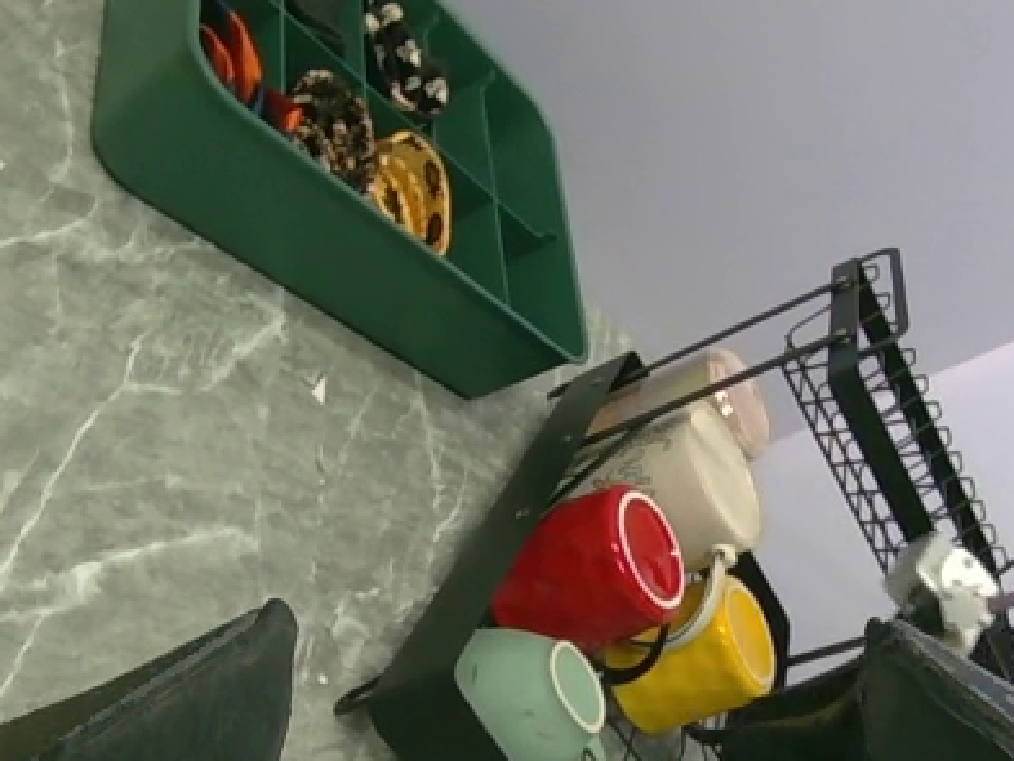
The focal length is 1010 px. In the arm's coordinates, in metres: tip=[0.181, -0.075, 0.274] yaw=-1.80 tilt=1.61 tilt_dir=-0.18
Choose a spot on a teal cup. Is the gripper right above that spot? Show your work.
Teal cup: at (530, 684)
Where the gripper would land: left of the image
Offset right in the image ~ 0.217 m
Offset up in the image ~ 0.177 m
Image right, in the arm's axes = (cos(yaw), sin(yaw)) = (cos(-1.80), sin(-1.80)) = (-0.227, -0.974)
Image up, in the arm's axes = (-sin(yaw), cos(yaw)) = (0.974, -0.227)
Move = offset right * image right + offset up * image up = 0.217 * (-0.227, -0.974) + 0.177 * (0.974, -0.227) = (0.123, -0.252) m
Target = tip + move = (0.181, -0.075) + (0.123, -0.252) = (0.304, -0.327) m
Distance to move = sqrt(0.123**2 + (-0.252)**2) = 0.280 m
Lined up (within 0.02 m)? 0.280 >= 0.02, so no
